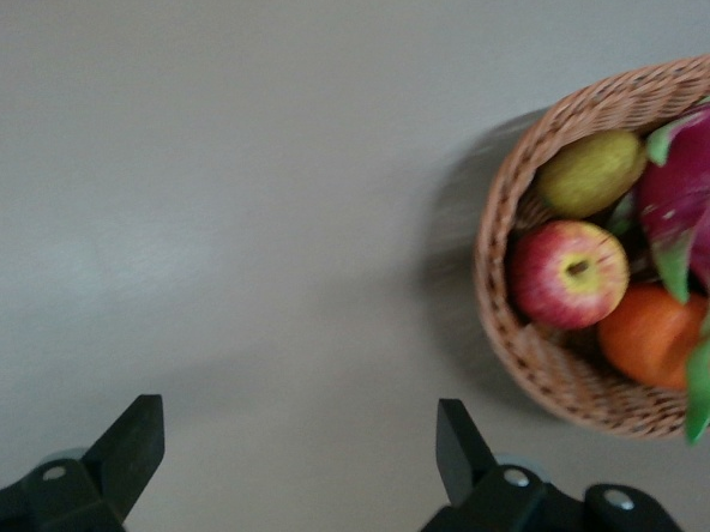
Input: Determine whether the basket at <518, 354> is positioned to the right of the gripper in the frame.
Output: Yes
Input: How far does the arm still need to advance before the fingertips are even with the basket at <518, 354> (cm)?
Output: 13.0
